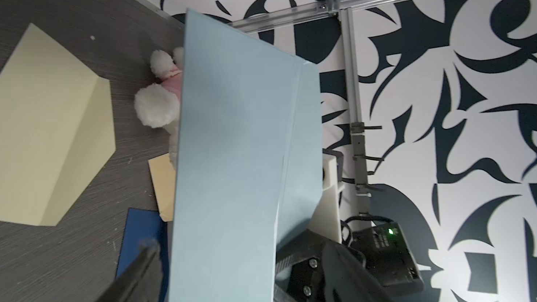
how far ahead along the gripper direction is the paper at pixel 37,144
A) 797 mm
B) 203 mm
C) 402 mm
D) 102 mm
B
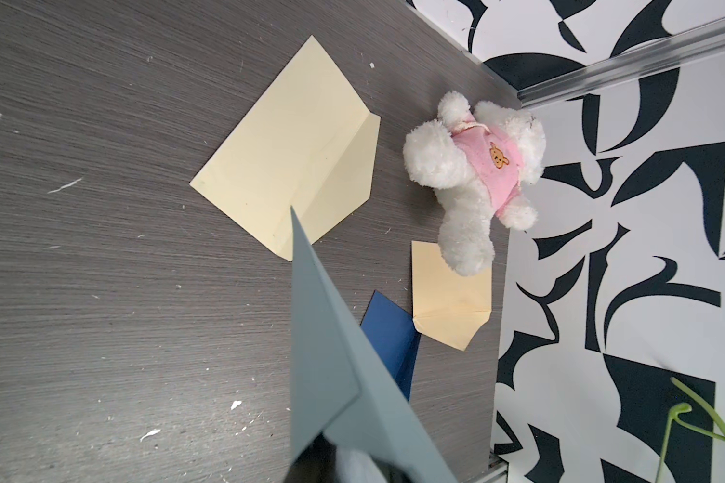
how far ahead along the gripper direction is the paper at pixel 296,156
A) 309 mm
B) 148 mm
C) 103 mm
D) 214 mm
A
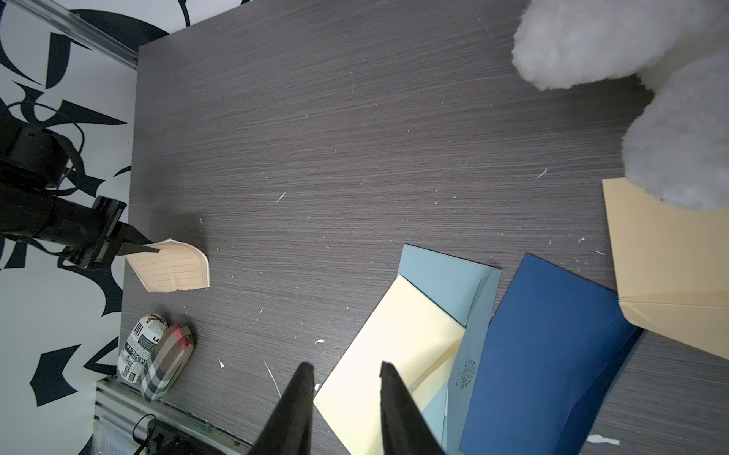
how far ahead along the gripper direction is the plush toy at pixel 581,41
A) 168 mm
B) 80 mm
A
